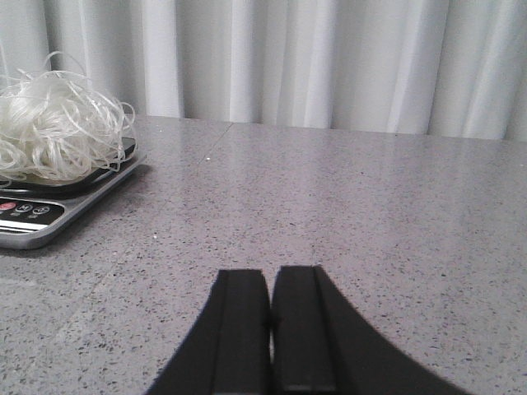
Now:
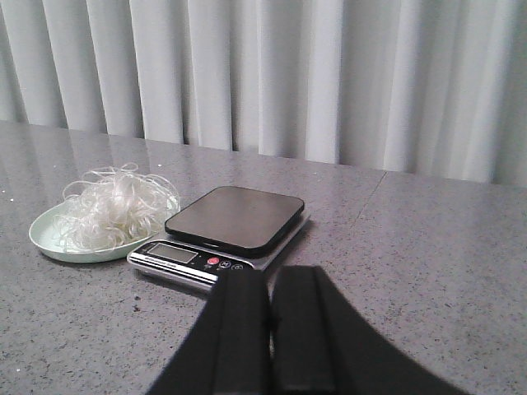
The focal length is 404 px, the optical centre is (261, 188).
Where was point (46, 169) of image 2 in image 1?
out of view
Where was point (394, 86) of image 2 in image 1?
[234, 30]
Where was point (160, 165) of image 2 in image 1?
out of view
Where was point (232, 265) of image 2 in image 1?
[35, 207]
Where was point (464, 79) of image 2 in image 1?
[298, 24]
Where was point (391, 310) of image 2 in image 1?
[235, 236]
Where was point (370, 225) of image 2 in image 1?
[216, 165]
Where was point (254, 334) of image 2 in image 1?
on the gripper
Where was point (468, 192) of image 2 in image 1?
[309, 136]
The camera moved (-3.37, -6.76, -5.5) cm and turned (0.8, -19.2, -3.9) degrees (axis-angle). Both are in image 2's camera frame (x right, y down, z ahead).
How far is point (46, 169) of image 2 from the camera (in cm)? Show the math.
In image 1: out of view, so can't triangulate
Depth ≈ 78.5 cm
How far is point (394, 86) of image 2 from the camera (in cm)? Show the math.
In image 1: (234, 30)
Lens distortion: small
With the camera's turn undone = (234, 30) rotated by (-0.8, 19.2, 3.9) degrees = (383, 34)
Disparity in y = 34 − 86 = -52 px
Pixels from centre = 34 − 188 = -154 px
Depth = (focal length × move down − pixels from centre × move ahead) ÷ disparity = (404 × (-6.76) − (-154) × (-5.5)) ÷ (-52) = (-2731.04 − 847) ÷ (-52) = -3578.04 ÷ (-52) = 68.8 cm
